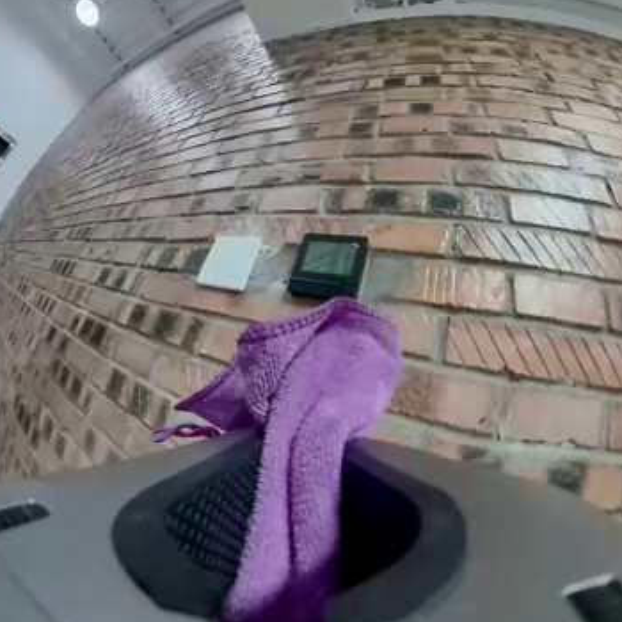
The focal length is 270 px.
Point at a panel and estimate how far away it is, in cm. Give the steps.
Position in the image: (327, 265)
Edges: (293, 264), (362, 270)
Size in pixels = √((362 - 293)² + (270 - 264)²) = 69 px
Physical size ≈ 8.9 cm
Depth = focal length × physical size / size in pixels = 270 × 8.9 / 69 = 34.8 cm
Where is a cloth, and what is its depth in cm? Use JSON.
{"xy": [301, 436], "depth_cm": 8.7}
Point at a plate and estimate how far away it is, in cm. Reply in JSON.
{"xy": [230, 262], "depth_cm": 40.5}
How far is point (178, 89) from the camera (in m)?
1.046
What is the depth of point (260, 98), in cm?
64.4
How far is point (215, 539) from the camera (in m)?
0.064
